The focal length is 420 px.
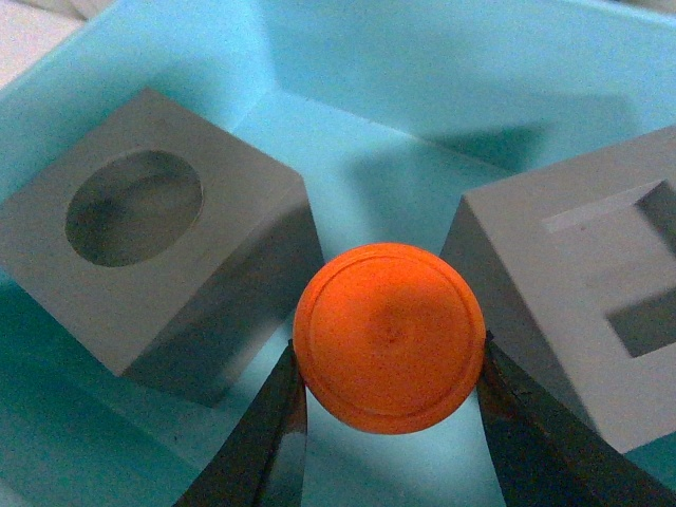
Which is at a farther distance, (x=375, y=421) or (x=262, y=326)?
(x=262, y=326)

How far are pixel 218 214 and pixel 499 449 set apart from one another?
4.57 inches

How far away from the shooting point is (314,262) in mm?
208

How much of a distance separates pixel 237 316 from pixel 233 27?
0.554ft

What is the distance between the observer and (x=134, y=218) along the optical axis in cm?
16.4

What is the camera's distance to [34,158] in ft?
0.57

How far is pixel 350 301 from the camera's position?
9.9cm

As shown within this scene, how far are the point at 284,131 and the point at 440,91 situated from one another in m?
0.11

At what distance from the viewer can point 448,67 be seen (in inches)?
8.33

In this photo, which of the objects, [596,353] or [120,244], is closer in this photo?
[596,353]

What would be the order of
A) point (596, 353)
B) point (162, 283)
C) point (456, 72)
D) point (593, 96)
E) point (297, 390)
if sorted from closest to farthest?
point (297, 390), point (596, 353), point (162, 283), point (593, 96), point (456, 72)

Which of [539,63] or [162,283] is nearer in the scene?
[162,283]

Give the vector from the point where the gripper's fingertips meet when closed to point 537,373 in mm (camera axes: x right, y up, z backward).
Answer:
(57, -15, -35)

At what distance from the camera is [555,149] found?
0.22 m

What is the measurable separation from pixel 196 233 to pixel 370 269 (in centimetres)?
7.7

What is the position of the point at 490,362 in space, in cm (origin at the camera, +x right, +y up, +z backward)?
(3.2, -2.2, -8.7)

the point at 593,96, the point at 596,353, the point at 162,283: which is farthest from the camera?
the point at 593,96

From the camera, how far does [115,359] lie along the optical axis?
0.425 ft

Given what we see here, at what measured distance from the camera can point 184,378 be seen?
0.16 m

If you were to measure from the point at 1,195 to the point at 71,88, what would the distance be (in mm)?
53

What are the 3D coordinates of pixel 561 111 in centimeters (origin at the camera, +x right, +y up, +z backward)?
(10.6, 7.0, -19.9)

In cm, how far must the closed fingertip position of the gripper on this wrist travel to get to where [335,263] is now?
2.3

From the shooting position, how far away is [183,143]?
0.556 ft

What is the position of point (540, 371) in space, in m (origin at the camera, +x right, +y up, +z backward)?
(0.064, -0.036, -0.133)

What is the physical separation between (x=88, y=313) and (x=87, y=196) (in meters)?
0.05

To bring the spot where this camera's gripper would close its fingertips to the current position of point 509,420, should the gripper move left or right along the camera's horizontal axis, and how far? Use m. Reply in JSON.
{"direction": "right", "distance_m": 0.025}

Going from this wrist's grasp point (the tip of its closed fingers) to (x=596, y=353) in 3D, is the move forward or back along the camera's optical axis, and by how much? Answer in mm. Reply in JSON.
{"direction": "forward", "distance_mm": 20}
